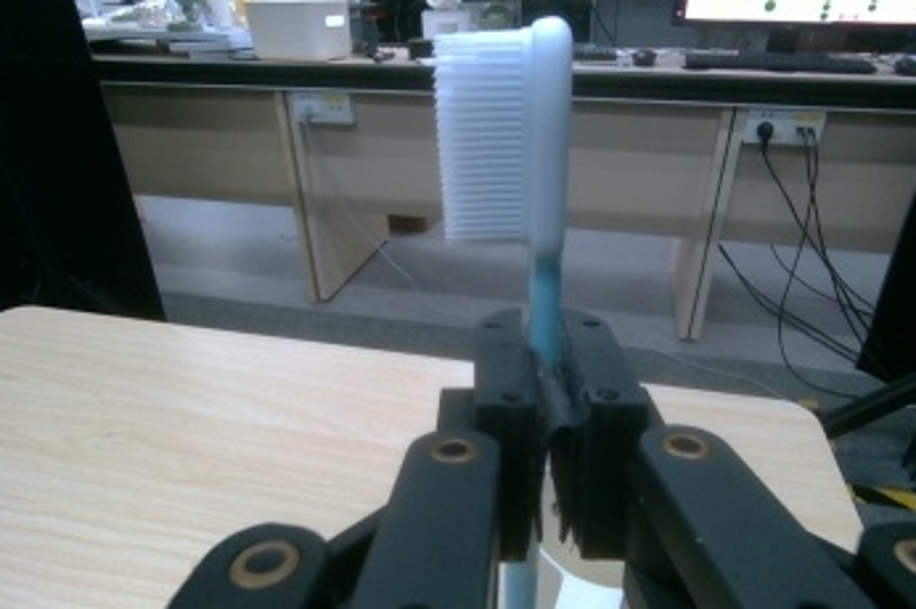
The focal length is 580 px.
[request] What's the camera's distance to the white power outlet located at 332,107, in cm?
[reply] Looks like 154.9 centimetres.
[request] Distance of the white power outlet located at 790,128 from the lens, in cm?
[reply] 134.0 centimetres from the camera.
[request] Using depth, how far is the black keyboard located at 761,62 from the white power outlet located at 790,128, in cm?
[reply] About 17.1 centimetres apart.
